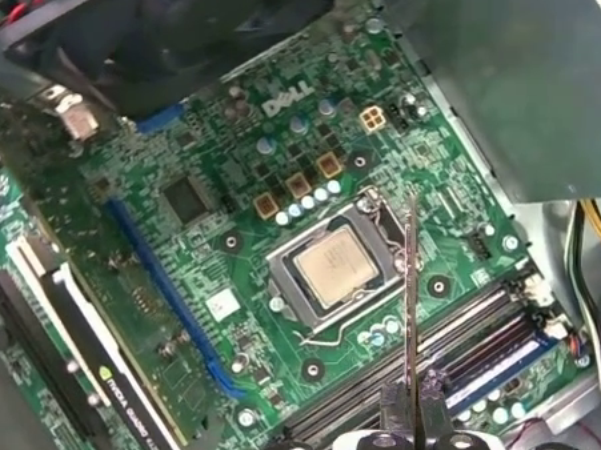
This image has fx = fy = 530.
Would it be wrong to say the part of the motherboard located at 181,277 is in the left half of the picture?

no

A puck slides from the motherboard located at 181,277 horizontally toward the right border of the image. Will it go over the image's central vertical line?

yes

